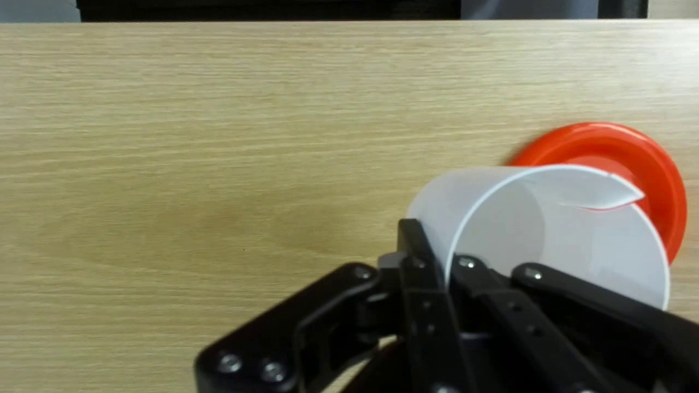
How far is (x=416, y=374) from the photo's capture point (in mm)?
74

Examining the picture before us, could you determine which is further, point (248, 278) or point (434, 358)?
point (248, 278)

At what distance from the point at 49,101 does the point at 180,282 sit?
145mm

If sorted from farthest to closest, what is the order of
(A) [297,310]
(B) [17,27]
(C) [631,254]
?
(B) [17,27] > (C) [631,254] > (A) [297,310]

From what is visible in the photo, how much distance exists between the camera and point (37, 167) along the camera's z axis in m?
0.266

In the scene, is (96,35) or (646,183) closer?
(96,35)

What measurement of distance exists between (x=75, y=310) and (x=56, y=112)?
0.442 ft

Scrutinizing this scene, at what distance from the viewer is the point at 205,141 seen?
27.0 cm

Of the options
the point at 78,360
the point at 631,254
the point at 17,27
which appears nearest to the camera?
the point at 631,254

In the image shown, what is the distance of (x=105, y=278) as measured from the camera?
10.86 inches

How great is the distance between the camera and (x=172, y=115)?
0.876 feet

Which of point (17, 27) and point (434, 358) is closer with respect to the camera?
point (434, 358)

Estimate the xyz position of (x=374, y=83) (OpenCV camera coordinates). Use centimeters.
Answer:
(1.7, -7.8, 27.3)

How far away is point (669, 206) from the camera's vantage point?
278mm

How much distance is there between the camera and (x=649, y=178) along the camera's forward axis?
0.279 meters

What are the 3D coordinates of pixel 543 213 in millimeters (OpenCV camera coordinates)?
(94, 7, 195)

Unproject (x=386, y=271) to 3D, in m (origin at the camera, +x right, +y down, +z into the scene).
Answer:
(0.012, 0.024, 0.132)

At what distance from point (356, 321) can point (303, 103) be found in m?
0.185

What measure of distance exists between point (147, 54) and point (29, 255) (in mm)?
157

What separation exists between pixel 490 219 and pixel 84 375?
0.959 feet

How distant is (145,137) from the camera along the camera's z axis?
0.267 m

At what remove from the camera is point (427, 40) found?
272 mm

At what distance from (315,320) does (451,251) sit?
53 millimetres
